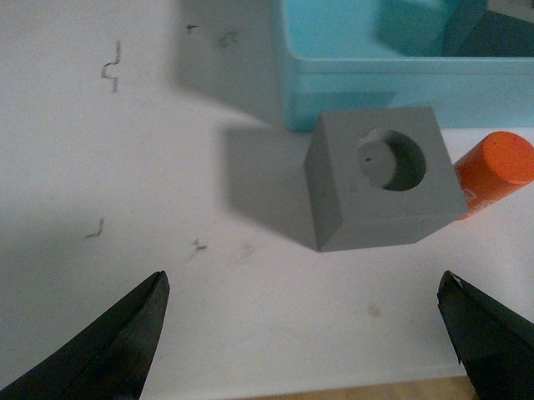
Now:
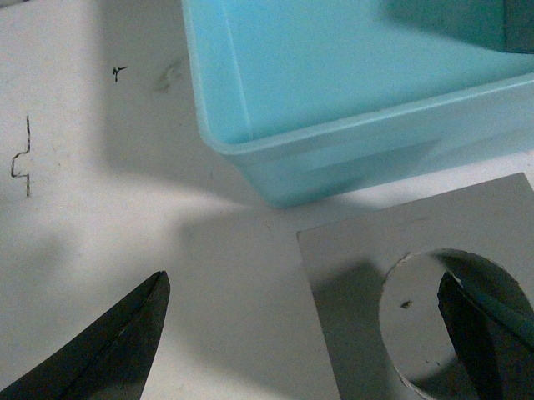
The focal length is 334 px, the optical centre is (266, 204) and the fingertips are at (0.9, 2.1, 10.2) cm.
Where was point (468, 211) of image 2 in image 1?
[404, 116]
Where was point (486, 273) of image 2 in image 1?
[407, 150]
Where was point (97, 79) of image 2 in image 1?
[174, 28]
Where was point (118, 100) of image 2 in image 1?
[189, 45]
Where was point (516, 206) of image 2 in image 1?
[425, 118]
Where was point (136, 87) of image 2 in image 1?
[203, 41]
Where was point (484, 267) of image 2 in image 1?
[406, 145]
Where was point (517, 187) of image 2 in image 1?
[427, 111]
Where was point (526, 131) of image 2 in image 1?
[442, 103]
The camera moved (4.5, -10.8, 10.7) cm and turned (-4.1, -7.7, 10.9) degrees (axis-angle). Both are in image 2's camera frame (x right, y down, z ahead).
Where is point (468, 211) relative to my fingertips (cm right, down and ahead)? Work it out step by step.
Match in image 1: (404, 116)
Lens distortion: small
Corrected for the turn = (404, 116) rotated by (4.1, 7.7, -10.9) degrees = (440, 52)
Disparity in y = 52 − 211 = -159 px
Pixels from centre = 52 − 204 = -152 px
Depth = (focal length × move down − pixels from centre × move ahead) / disparity = (334 × (-10.8) − (-152) × 10.7) / (-159) = (-3607.2 − (-1626.4)) / (-159) = -1980.8 / (-159) = 12.5 cm
Right of the camera = (x − centre x) × depth / focal length = (468 − 266) × 12.5 / 334 = 7.6 cm
Down from the camera = (y − centre y) × depth / focal length = (211 − 204) × 12.5 / 334 = 0.3 cm
From the fingertips = (right, down, depth) − fingertips = (7.6, 0.3, 12.5) − (0.9, 2.1, 10.2) = (6.7, -1.8, 2.3) cm
If I closed now, would that point be between the fingertips? no
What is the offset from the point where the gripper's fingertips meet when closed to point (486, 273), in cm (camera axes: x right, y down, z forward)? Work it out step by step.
Match in image 1: (407, 150)
Lens distortion: small
Corrected for the turn = (407, 150) rotated by (4.1, 7.7, -10.9) degrees = (450, 88)
Disparity in y = 88 − 273 = -185 px
Pixels from centre = 88 − 204 = -116 px
Depth = (focal length × move down − pixels from centre × move ahead) / disparity = (334 × (-10.8) − (-116) × 10.7) / (-185) = (-3607.2 − (-1241.2)) / (-185) = -2366 / (-185) = 12.8 cm
Right of the camera = (x − centre x) × depth / focal length = (486 − 266) × 12.8 / 334 = 8.4 cm
Down from the camera = (y − centre y) × depth / focal length = (273 − 204) × 12.8 / 334 = 2.6 cm
From the fingertips = (right, down, depth) − fingertips = (8.4, 2.6, 12.8) − (0.9, 2.1, 10.2) = (7.5, 0.5, 2.6) cm
If I closed now, would that point be between the fingertips? no
